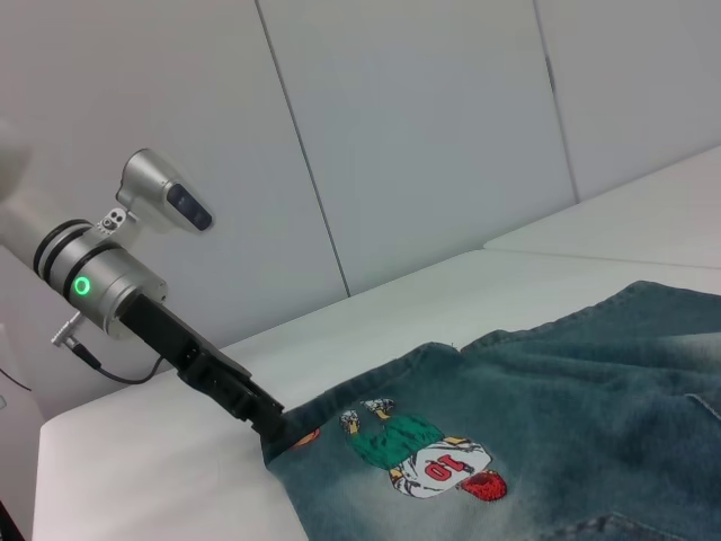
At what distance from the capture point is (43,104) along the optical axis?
0.765 meters

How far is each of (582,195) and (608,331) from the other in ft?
1.852

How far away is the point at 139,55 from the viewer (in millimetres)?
794

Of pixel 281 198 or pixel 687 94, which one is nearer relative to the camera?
pixel 281 198

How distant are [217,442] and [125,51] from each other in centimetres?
48.1

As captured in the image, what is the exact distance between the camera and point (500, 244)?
3.049 ft

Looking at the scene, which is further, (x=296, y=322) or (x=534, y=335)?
(x=296, y=322)

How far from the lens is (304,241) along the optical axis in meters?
0.889

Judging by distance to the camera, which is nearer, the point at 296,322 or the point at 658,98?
the point at 296,322

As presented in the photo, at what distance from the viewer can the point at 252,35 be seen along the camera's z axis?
0.836 metres

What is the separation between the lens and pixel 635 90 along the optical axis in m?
1.037

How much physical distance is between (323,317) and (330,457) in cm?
40.6

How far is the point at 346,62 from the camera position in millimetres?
880

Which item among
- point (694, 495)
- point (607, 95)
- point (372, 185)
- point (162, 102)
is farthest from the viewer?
point (607, 95)

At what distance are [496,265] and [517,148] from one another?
23.2 cm

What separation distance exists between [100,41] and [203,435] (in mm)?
475

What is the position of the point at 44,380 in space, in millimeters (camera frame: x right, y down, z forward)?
(-375, 126, 801)

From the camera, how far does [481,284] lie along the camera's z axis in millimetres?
769

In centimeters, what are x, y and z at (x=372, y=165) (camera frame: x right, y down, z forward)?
(0.7, -14.3, 90.8)

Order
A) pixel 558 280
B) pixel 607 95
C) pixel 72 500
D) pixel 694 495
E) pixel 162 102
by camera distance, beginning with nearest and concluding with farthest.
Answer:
1. pixel 694 495
2. pixel 72 500
3. pixel 558 280
4. pixel 162 102
5. pixel 607 95

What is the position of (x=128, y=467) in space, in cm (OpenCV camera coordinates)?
(-19.4, 15.9, 56.0)

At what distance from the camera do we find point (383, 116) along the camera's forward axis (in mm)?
905

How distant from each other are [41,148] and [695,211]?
0.750m
